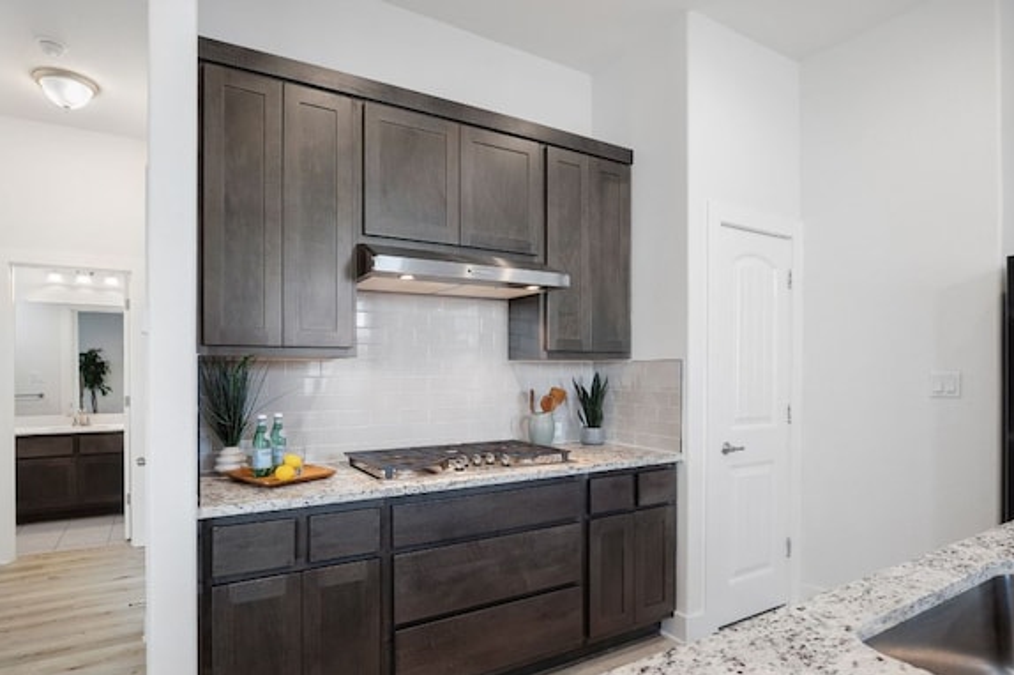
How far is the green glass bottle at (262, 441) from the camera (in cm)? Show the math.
Endpoints: (259, 414), (262, 477)
Actual size ≈ 23.9 cm
Size in pixels = √((262 − 259)² + (477 − 414)²) = 63 px
Focal length ≈ 570 px
Depth = focal length × actual size ÷ size in pixels = 570 × 23.9 ÷ 63 = 216.2 cm
